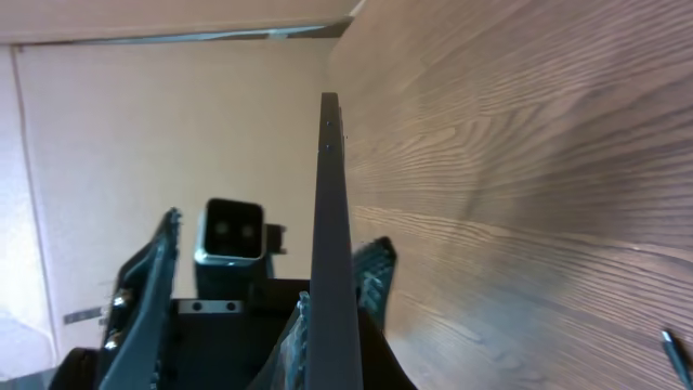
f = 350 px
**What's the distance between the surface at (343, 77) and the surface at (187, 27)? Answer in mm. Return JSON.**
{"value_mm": 347}

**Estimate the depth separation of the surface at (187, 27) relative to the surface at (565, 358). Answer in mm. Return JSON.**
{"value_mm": 397}

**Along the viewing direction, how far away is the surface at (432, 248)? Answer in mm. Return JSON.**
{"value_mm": 554}

